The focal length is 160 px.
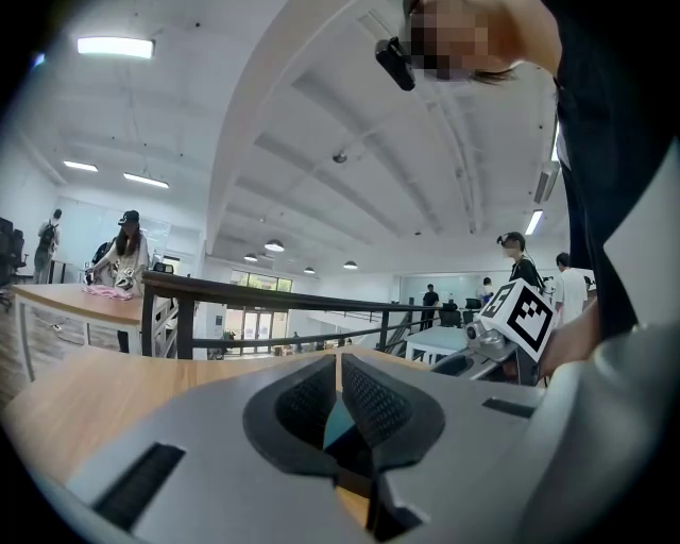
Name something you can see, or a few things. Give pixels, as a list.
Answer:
- wooden table [97, 388]
- marker cube [523, 316]
- black railing [267, 290]

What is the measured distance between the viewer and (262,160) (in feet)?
9.906

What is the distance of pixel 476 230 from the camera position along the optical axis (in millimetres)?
4155

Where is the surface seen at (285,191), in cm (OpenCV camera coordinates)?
(-154.2, -233.3, 417.7)

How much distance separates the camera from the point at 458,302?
4964mm

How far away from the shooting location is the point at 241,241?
686.2 cm

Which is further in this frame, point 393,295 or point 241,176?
point 393,295

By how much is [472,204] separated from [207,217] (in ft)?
19.256

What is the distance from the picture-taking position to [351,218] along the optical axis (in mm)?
5478

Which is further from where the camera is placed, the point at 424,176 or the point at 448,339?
the point at 424,176

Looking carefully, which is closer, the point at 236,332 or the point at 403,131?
the point at 403,131

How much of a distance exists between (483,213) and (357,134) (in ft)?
13.508

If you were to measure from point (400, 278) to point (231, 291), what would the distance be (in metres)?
6.361

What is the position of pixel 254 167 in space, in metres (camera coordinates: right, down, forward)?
(-2.035, -2.549, 3.185)

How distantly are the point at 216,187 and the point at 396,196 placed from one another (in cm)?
408.2

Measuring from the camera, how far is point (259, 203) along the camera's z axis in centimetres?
449.3

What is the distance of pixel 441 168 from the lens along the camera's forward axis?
2654 mm

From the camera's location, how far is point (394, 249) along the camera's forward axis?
6.352 m
